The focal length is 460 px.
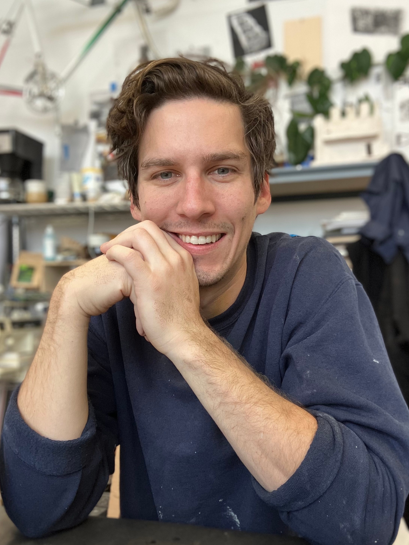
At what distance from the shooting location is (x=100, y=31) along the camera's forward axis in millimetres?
2405

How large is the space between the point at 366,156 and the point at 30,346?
1.74 meters

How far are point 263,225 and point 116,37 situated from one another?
4.49 feet

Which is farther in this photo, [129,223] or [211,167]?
[129,223]

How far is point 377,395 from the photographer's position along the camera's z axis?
25.9 inches

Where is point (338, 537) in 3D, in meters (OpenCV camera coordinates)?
(0.16, 0.32, 0.56)

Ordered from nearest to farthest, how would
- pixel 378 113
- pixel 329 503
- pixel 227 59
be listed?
pixel 329 503
pixel 378 113
pixel 227 59

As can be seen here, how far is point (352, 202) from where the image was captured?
216cm

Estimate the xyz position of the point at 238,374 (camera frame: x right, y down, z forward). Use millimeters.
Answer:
(47, 139, 630)

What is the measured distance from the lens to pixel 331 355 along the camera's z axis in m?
0.68

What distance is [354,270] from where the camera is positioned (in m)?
1.67

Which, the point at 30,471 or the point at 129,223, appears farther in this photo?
the point at 129,223

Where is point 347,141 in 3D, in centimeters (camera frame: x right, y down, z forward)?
(61, -56, 197)

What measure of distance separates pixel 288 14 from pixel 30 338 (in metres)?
2.03

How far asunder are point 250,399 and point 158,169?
452mm

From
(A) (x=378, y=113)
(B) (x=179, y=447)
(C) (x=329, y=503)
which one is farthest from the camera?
(A) (x=378, y=113)

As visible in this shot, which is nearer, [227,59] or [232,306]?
[232,306]

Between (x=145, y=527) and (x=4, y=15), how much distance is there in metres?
3.07

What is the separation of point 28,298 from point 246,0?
6.16 ft

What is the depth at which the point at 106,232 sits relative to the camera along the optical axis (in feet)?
8.16

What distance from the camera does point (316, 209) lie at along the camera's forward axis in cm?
222

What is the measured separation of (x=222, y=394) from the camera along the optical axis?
61 centimetres

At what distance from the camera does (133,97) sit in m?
0.90
